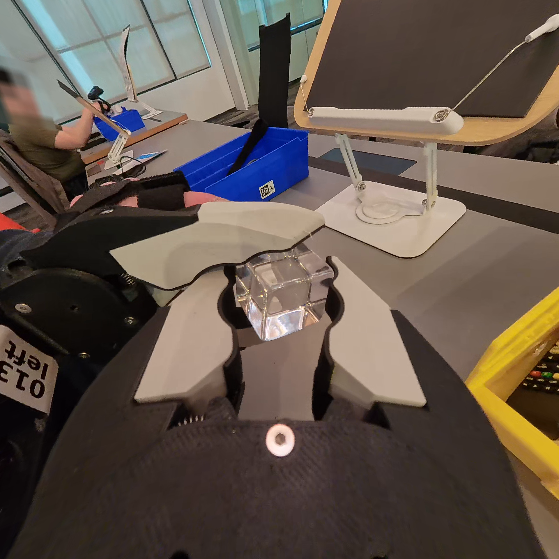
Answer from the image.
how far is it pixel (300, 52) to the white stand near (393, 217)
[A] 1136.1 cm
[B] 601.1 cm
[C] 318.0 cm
[B] 601.1 cm
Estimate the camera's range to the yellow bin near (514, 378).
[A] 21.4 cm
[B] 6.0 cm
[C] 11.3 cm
[A] 21.4 cm
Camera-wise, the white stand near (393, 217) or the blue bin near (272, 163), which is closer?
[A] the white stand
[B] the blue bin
[A] the white stand
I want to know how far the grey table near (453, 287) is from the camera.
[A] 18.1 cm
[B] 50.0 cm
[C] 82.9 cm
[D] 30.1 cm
[D] 30.1 cm
